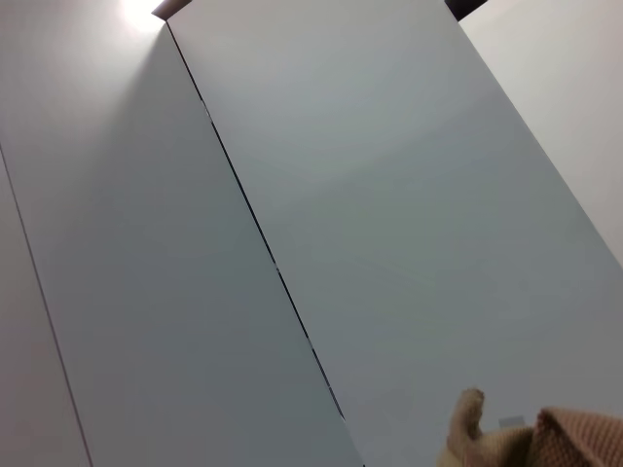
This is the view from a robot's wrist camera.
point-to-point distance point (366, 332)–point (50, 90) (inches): 21
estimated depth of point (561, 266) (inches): 30
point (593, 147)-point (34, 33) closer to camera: point (34, 33)
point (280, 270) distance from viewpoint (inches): 37
